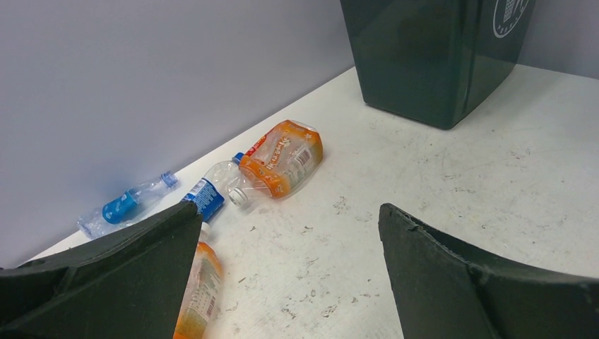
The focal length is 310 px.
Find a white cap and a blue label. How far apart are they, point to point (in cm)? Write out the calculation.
White cap: pixel (238, 197), depth ~ 51.8 cm
Blue label: pixel (205, 195), depth ~ 53.1 cm
Offset in the image plane ~ 6.0 cm
Depth offset = 53.1 - 51.8 = 1.3 cm
Total distance = sqrt(offset in the image plane**2 + depth offset**2) = sqrt(6.0**2 + 1.3**2) = 6.1 cm
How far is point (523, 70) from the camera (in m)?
0.625
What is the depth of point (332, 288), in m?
0.406
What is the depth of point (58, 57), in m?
0.496
